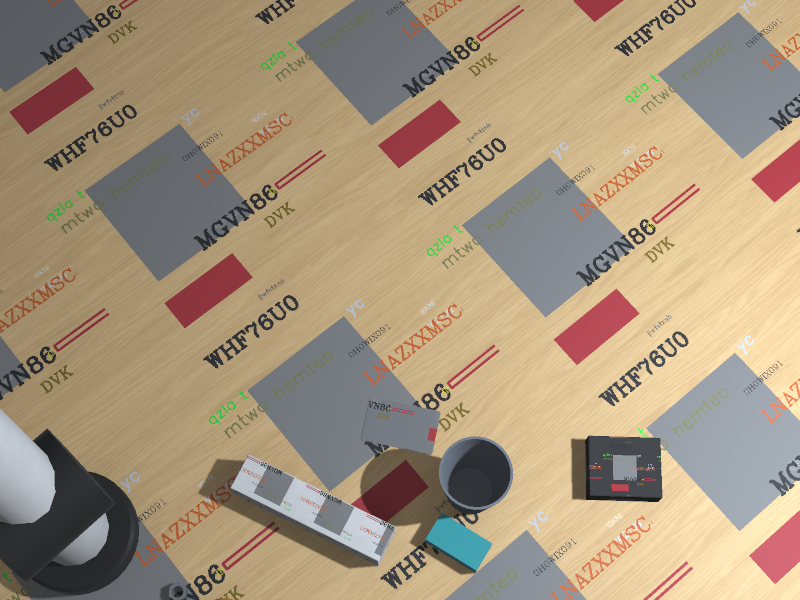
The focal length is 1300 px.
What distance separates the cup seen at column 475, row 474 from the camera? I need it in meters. That's 1.52 meters.
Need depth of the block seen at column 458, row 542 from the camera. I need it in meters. I'd say 1.48 meters.
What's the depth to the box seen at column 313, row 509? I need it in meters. I'd say 1.47 meters.
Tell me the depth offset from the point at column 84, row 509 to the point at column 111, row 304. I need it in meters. Looks like 0.30 meters.
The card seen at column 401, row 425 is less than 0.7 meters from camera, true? No.
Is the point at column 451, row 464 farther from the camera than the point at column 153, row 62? No.
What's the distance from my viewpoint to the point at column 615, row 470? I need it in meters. Approximately 1.50 meters.
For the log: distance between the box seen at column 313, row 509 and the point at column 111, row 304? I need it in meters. ~0.37 meters
